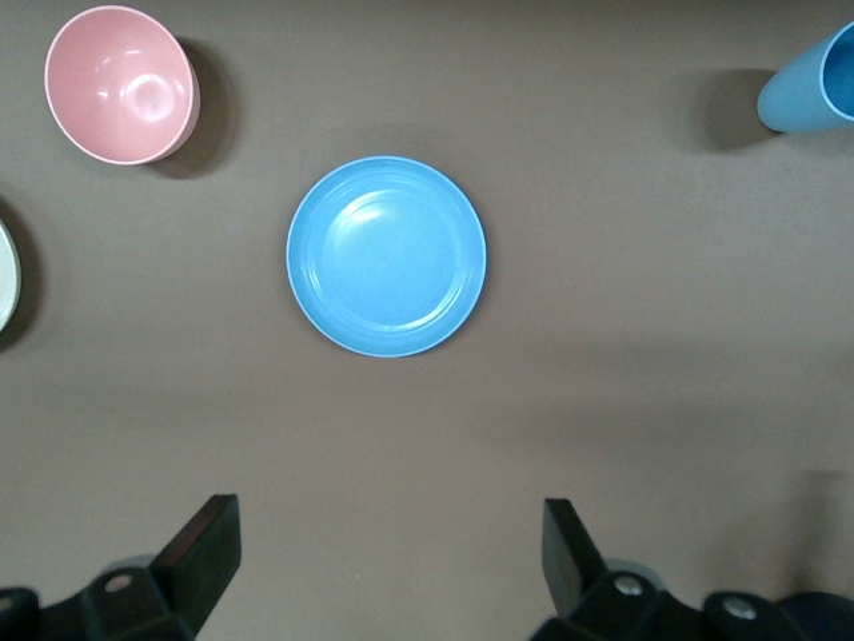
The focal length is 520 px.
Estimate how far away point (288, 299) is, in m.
0.545
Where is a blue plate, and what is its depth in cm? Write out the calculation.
Pixel: (386, 257)
Endpoints: (286, 257), (487, 257)
Size in pixels = 487 − 286 = 201 px
True size ≈ 20.1 cm
Distance = focal length × true size ÷ size in pixels = 520 × 20.1 ÷ 201 = 52.0 cm
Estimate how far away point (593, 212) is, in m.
0.522
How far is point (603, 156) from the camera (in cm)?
51.3
